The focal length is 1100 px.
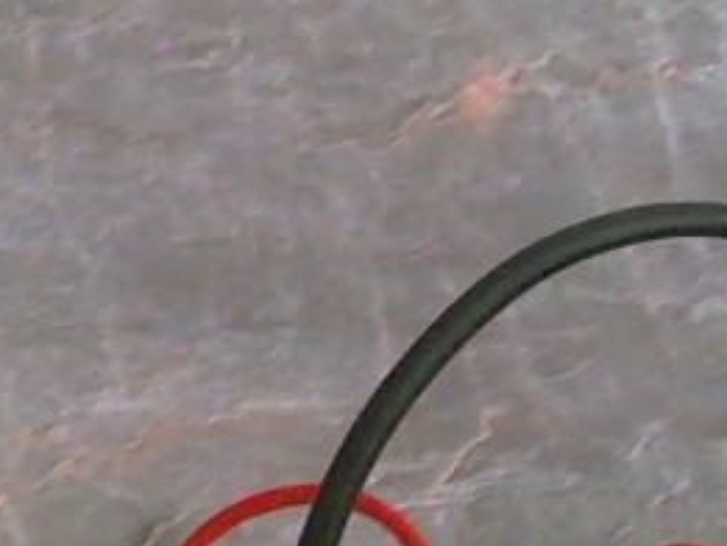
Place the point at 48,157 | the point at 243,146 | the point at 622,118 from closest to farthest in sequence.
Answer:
1. the point at 48,157
2. the point at 243,146
3. the point at 622,118

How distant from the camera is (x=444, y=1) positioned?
0.825 ft

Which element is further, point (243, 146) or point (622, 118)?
point (622, 118)

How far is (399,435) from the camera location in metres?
0.214

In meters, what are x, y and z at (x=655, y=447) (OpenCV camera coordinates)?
(0.064, 0.038, 0.255)

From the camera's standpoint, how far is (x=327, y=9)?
0.230 m

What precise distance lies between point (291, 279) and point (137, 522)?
0.179ft

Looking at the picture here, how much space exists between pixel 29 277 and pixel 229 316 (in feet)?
0.125

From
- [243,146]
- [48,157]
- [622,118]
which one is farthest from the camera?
[622,118]

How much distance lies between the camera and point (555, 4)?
27.4cm

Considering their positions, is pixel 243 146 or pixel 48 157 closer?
pixel 48 157

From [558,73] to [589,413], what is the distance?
0.266 ft

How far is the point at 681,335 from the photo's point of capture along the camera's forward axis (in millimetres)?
269

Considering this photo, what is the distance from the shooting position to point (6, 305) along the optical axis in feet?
0.571

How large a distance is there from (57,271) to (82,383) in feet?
0.063

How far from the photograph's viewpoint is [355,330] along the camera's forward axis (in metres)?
0.214

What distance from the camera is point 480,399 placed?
228 millimetres

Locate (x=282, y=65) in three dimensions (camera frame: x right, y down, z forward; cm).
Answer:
(-1.7, -4.2, 21.9)

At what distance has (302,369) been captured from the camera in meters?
0.205

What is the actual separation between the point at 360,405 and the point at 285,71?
6.8cm

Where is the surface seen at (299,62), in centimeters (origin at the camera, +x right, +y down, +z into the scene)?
(-1.3, -4.3, 22.2)

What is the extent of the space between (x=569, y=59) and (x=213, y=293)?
0.120m
